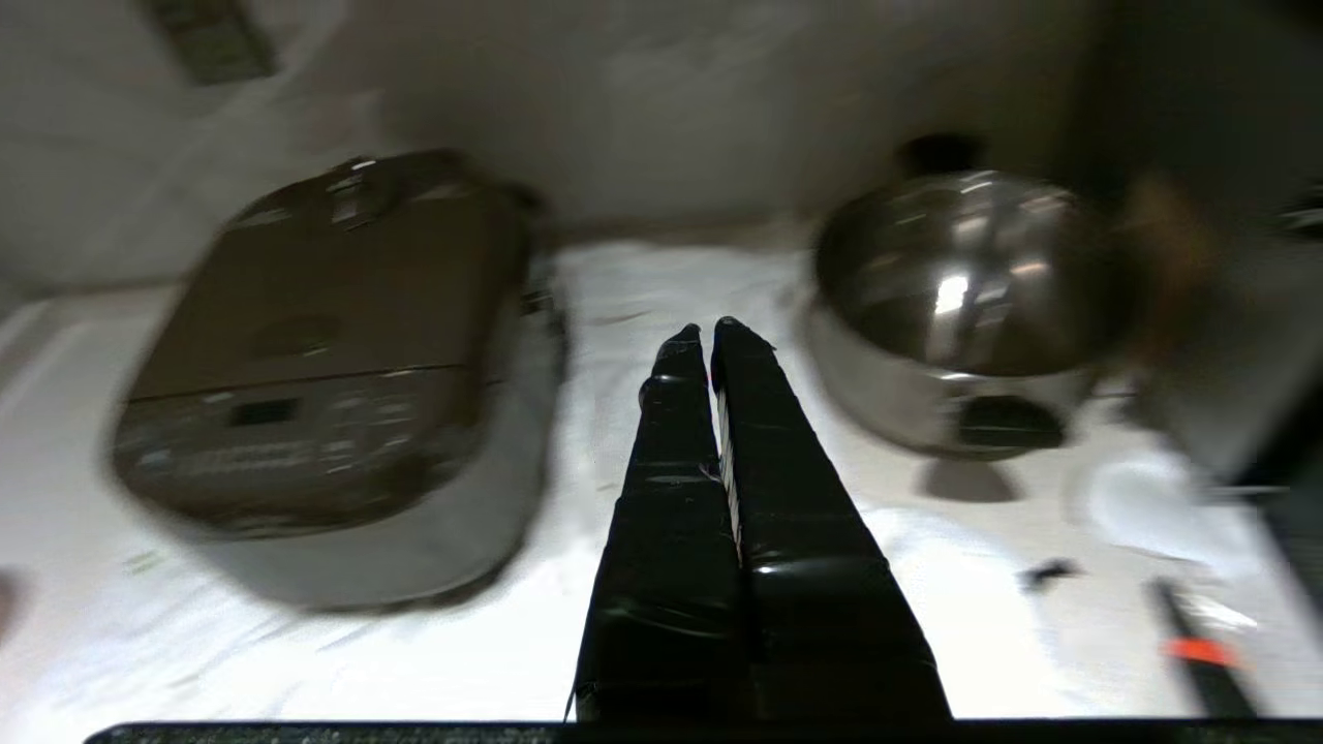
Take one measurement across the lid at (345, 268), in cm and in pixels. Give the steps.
True span ≈ 24.4 cm
Edge pixels: (191, 284), (525, 251)
Span in the image = √((525 - 191)² + (284 - 251)²) = 336 px
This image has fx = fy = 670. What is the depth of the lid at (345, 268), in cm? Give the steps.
Depth = focal length · true span / span in the image = 670 · 24.4 / 336 = 48.7 cm
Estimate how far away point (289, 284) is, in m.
0.468
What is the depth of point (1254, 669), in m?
0.422
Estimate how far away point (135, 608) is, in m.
0.549
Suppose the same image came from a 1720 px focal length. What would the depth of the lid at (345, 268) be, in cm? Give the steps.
Depth = focal length · true span / span in the image = 1720 · 24.4 / 336 = 124.9 cm
